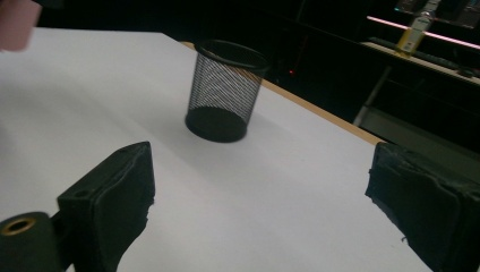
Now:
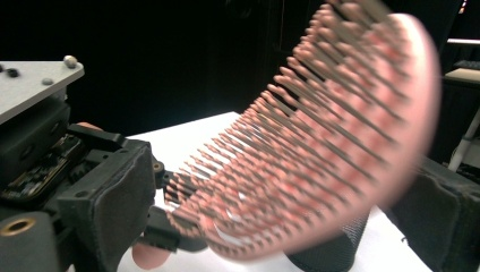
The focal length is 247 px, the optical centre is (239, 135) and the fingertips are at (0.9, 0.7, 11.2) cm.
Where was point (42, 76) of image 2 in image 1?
out of view
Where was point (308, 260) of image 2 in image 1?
[195, 123]
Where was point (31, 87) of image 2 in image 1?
out of view
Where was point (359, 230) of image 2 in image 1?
[248, 109]
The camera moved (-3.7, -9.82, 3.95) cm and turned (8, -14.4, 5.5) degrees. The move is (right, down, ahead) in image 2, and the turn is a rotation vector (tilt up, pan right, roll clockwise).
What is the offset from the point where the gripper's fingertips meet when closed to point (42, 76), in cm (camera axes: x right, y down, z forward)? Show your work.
In image 1: out of view, so can't triangulate
Estimated depth ≈ 11.9 cm
Right of the camera = (x - centre x) * depth / focal length = (42 - 239) * 11.9 / 247 = -9.5 cm
Down from the camera = (y - centre y) * depth / focal length = (76 - 135) * 11.9 / 247 = -2.8 cm
From the fingertips = (right, down, depth) - fingertips = (-9.5, -2.8, 11.9) - (0.9, 0.7, 11.2) = (-10.4, -3.5, 0.7) cm
Between the fingers? no
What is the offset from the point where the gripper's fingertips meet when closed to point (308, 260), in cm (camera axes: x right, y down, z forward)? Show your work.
In image 1: (195, 123)
Lens distortion: small
With the camera's turn undone = (195, 123) rotated by (-8, 14.4, -5.5) degrees = (258, 159)
Disparity in y = 159 - 260 = -101 px
Pixels from centre = 159 - 135 = 24 px
Depth = (focal length * move down - pixels from centre * move ahead) / disparity = (247 * (-9.82) - 24 * 3.95) / (-101) = (-2425.54 - 94.8) / (-101) = -2520.34 / (-101) = 25.0 cm
Right of the camera = (x - centre x) * depth / focal length = (308 - 239) * 25.0 / 247 = 7.0 cm
Down from the camera = (y - centre y) * depth / focal length = (260 - 135) * 25.0 / 247 = 12.7 cm
From the fingertips = (right, down, depth) - fingertips = (7.0, 12.7, 25.0) - (0.9, 0.7, 11.2) = (6.1, 12.0, 13.8) cm
Between the fingers? no
